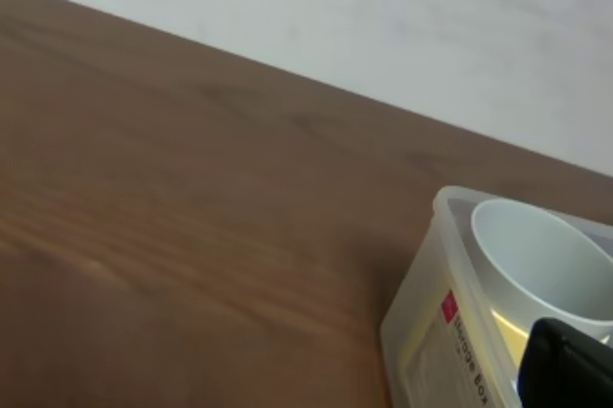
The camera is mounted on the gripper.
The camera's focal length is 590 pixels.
**Question:** How far are the pincers' tips from the container seen at (413, 319)?
**Answer:** Approx. 0.231 m

